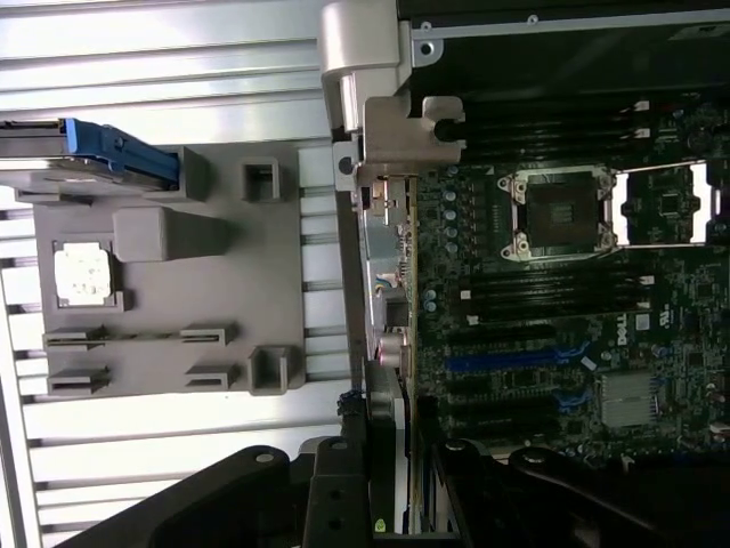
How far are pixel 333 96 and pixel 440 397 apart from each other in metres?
0.25

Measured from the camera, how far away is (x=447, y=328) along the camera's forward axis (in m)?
0.37

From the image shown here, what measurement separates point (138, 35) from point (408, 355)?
0.37m

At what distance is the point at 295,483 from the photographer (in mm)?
100

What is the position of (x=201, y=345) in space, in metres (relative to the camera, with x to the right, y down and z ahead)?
(-0.137, 0.055, 0.379)

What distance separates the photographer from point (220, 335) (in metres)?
0.35

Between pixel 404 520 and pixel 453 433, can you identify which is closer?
pixel 404 520

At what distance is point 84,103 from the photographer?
36.7 cm

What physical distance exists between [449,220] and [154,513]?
0.31m

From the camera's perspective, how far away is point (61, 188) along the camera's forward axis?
30.1 cm

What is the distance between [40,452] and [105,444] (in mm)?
59

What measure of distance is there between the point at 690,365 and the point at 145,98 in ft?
1.67

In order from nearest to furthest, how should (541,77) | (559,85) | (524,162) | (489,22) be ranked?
(489,22) → (541,77) → (559,85) → (524,162)

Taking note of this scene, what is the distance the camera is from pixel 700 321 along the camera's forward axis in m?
0.37

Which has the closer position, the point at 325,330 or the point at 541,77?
the point at 541,77

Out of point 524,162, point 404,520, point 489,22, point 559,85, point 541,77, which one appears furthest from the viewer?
point 524,162

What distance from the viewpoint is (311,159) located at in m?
0.37

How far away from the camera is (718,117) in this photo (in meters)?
0.36

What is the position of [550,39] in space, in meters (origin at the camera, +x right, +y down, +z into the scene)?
(0.092, -0.119, 0.219)

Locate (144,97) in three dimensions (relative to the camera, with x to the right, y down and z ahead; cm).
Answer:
(-18.1, -15.0, 36.7)

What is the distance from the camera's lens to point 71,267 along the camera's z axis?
0.35 m

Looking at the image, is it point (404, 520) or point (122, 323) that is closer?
point (404, 520)
